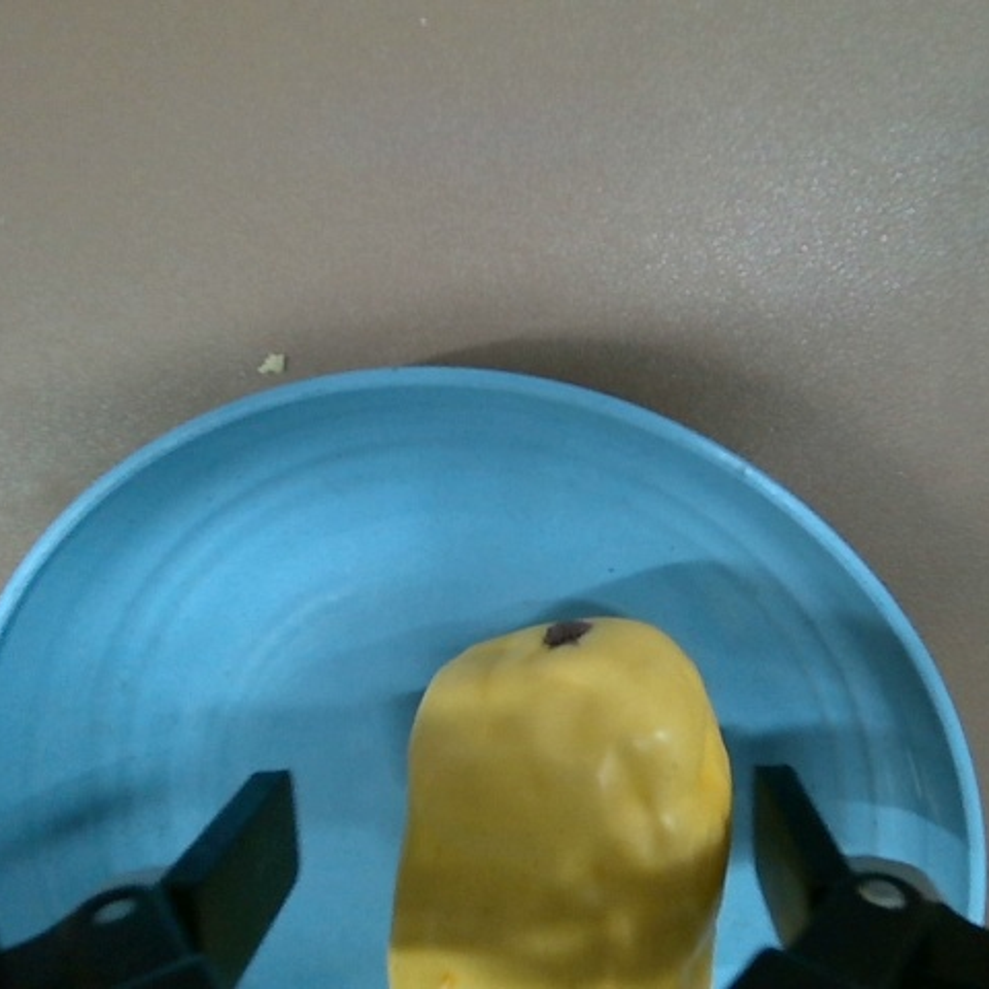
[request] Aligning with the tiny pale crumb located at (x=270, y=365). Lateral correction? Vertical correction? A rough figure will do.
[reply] I'd say 5 cm left and 9 cm up.
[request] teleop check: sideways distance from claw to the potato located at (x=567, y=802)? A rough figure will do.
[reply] Just about 1 cm right.
